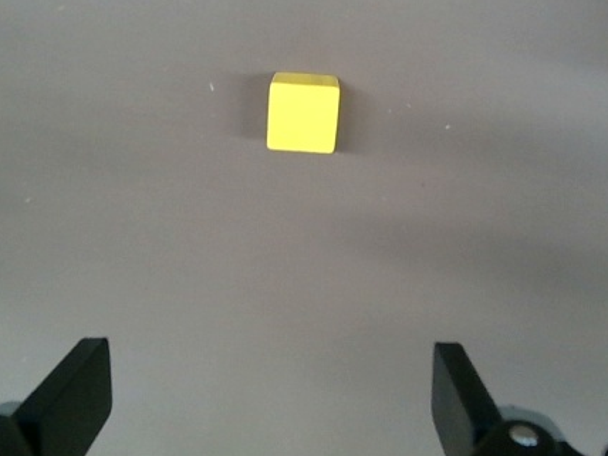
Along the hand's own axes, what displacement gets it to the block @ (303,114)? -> Right: 6 mm, up: 62 mm, forward: 240 mm.
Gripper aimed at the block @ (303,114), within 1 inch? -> Nope.
